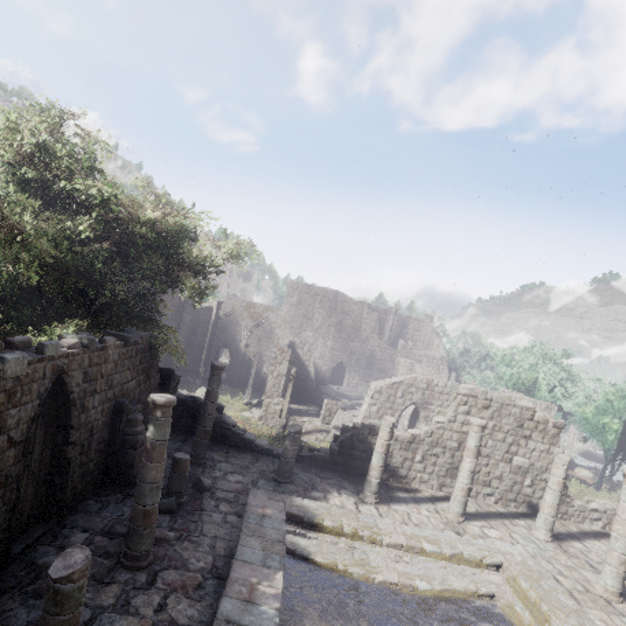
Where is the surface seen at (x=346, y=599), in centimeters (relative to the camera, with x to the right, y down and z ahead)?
(83, 731, 1086)

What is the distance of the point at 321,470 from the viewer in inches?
748

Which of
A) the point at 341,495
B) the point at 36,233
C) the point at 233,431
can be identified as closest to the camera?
the point at 36,233

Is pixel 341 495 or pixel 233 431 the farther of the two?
pixel 233 431

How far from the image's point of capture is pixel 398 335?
2416 inches

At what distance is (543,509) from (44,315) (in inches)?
773

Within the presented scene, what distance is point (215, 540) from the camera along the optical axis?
1145 centimetres

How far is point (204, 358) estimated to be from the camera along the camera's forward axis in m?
48.7

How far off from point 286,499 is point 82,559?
894 centimetres

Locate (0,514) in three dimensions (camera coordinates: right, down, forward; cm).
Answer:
(-621, 403, 819)

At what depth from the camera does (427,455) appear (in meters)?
19.5

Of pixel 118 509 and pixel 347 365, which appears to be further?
pixel 347 365

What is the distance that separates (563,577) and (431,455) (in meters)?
6.38

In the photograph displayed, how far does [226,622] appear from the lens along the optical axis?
8181 millimetres

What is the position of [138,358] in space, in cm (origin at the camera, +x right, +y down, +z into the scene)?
(-598, 162, 1460)

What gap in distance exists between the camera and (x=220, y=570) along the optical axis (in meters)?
10.1

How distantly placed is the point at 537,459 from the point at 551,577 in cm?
724

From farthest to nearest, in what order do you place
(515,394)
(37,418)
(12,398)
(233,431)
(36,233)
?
(515,394)
(233,431)
(36,233)
(37,418)
(12,398)

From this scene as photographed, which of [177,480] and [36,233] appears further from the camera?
[177,480]

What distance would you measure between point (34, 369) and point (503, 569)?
14.5 metres

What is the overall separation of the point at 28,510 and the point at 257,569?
5529 millimetres

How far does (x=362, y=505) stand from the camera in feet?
54.0

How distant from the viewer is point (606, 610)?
12.9m
